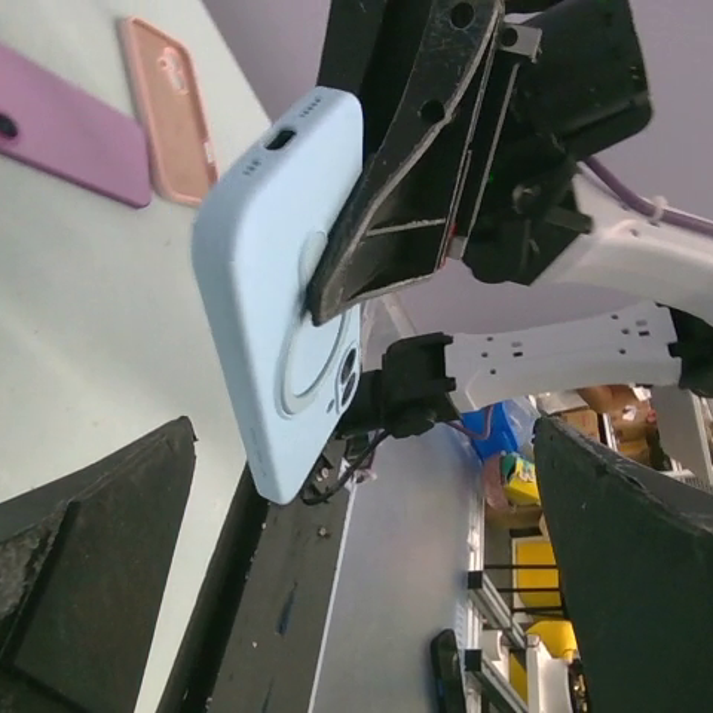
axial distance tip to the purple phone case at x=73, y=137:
27.8 cm
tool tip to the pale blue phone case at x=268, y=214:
5.9 cm
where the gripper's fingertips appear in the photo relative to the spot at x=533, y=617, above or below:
Above
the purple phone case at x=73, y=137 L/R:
Left
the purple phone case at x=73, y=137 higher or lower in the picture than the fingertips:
Higher
